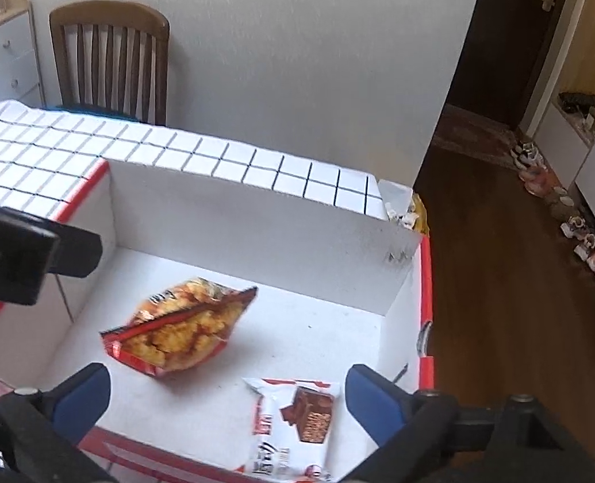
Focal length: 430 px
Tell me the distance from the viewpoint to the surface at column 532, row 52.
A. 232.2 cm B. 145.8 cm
A
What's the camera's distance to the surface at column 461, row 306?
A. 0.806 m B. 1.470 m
B
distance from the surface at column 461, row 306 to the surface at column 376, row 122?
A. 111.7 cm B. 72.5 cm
B
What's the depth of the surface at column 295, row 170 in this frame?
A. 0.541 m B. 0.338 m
A
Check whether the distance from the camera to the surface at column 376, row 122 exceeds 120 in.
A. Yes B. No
B
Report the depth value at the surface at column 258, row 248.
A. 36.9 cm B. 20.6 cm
A
